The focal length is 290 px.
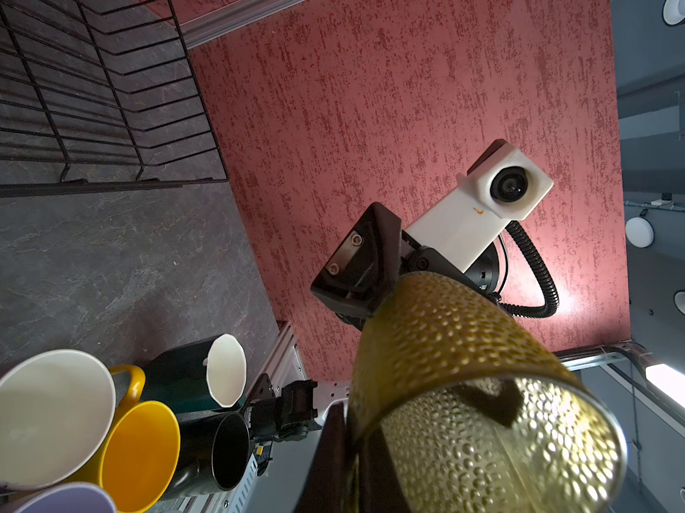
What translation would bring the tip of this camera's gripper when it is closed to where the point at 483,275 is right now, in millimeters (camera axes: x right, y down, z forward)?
(126, -34, 165)

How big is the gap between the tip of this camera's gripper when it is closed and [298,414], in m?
0.455

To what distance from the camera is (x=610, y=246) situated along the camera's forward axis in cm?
72.7

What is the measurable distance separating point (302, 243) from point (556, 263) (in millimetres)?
686

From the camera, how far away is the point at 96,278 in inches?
14.03

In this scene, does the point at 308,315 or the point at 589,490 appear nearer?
the point at 589,490

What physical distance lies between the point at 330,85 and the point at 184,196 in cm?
42.1

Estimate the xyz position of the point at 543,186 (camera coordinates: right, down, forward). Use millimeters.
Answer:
(117, -38, 165)

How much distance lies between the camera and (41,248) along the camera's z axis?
30.9cm

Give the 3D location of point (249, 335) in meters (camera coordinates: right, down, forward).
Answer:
(-0.206, 0.165, 0.652)

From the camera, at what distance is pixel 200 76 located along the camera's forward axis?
732 mm

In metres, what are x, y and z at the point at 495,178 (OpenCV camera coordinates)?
(0.093, -0.044, 0.173)

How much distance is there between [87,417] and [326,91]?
2.322 feet

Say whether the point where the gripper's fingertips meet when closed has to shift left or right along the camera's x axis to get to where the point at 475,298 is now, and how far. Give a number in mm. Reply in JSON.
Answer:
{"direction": "right", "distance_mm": 41}

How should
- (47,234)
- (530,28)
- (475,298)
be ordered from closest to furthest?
(475,298)
(47,234)
(530,28)

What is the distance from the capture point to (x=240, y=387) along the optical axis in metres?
0.391

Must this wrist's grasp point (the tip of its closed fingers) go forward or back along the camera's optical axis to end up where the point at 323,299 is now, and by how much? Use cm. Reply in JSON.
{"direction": "forward", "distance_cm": 6.8}

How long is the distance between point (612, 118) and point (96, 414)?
1.025 metres

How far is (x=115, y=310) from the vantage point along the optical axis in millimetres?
371

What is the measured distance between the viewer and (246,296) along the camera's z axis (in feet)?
2.232

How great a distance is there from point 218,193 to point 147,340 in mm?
354

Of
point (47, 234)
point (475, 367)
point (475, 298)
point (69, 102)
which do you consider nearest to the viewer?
point (475, 367)

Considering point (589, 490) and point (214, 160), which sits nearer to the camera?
point (589, 490)

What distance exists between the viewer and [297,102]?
0.724 m

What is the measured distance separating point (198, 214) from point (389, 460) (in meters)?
0.600

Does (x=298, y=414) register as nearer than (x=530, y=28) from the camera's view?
Yes

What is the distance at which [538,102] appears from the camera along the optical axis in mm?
667
